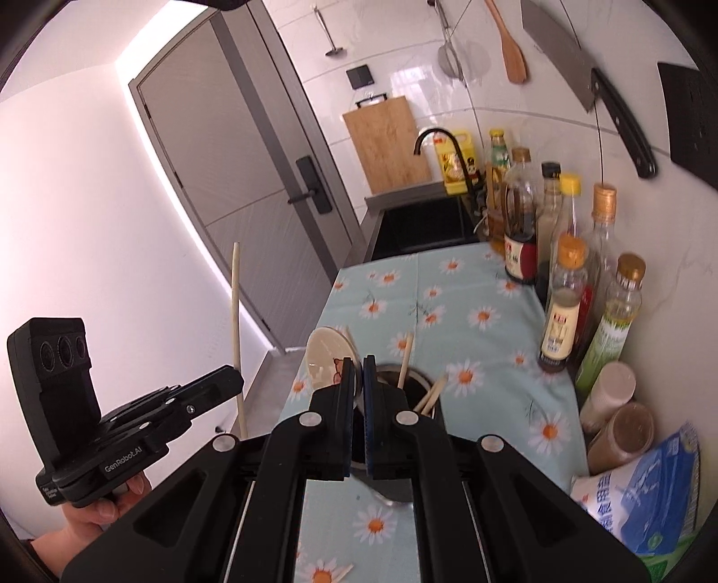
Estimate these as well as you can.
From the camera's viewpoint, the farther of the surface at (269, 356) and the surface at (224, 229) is the surface at (269, 356).
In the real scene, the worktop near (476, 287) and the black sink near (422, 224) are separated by 59.6 centimetres, point to point.
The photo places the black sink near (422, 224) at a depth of 105.5 centimetres.
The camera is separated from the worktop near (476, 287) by 52.4 centimetres.
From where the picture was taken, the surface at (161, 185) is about 119.4 centimetres away.
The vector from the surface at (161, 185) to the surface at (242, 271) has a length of 74.5 centimetres.
